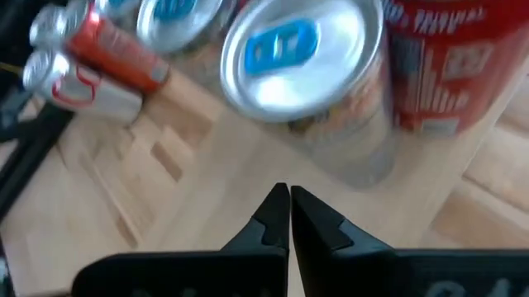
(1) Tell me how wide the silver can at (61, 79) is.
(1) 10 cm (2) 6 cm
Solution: (2)
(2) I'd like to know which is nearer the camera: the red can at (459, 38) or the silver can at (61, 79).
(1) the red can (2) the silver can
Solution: (1)
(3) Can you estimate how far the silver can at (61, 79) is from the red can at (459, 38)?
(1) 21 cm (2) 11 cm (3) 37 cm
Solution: (3)
